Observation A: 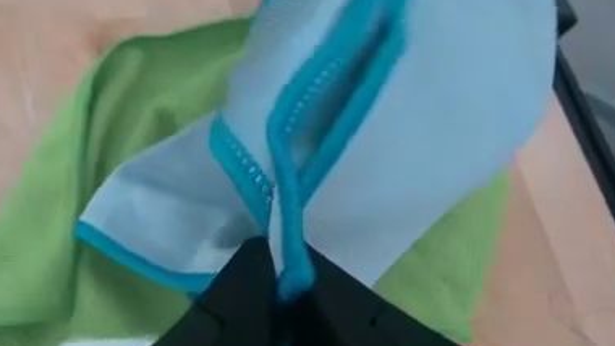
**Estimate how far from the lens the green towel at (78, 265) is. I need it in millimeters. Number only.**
196

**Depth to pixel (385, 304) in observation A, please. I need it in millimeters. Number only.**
77

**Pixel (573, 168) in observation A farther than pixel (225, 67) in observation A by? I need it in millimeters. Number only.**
55

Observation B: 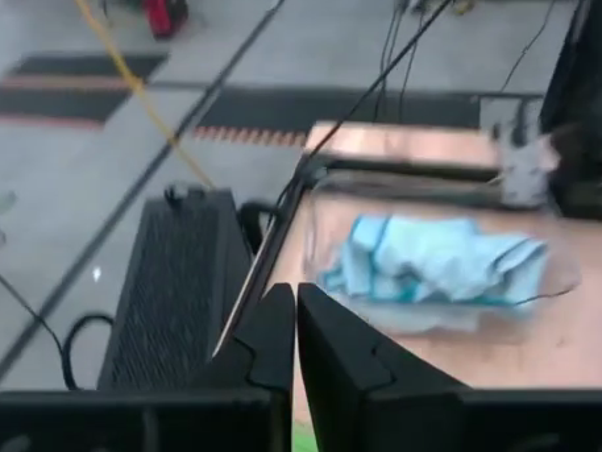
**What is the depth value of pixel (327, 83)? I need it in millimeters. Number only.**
2541

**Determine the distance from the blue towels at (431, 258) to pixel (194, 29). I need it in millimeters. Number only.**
3441

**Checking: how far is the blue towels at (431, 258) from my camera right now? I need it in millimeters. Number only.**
460

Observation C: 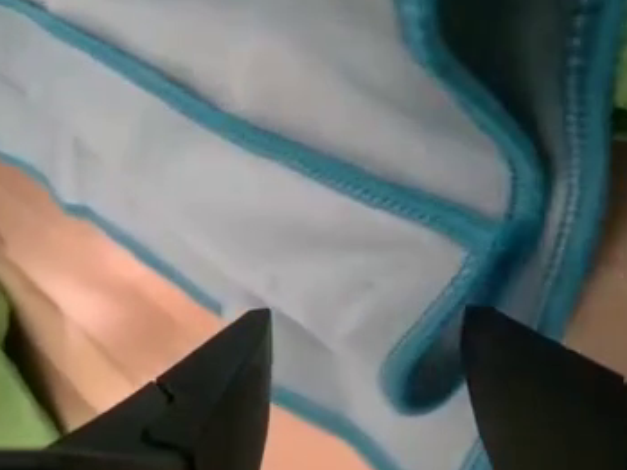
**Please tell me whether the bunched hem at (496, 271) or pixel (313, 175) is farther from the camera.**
pixel (313, 175)

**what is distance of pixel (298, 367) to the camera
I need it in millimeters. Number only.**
169

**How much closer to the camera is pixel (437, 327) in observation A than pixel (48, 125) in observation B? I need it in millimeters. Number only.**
2312

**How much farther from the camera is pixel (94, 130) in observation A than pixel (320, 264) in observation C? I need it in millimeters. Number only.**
71

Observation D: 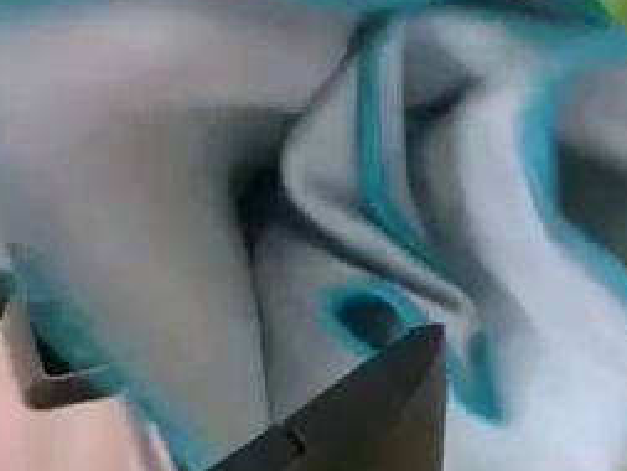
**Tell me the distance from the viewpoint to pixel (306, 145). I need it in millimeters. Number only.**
156

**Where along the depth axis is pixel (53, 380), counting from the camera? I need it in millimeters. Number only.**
389

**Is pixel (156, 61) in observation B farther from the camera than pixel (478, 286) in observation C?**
yes

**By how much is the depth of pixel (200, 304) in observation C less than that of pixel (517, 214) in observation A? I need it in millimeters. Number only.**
84

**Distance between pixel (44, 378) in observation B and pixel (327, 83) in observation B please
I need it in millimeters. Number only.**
2072

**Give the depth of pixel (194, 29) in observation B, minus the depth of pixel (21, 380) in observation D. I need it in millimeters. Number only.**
2946

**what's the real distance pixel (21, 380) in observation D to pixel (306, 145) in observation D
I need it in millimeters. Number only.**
281

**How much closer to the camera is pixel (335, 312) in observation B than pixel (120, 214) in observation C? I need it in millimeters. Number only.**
143

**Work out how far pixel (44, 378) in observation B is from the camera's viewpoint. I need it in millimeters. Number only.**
1385

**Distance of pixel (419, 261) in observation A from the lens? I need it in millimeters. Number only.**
241

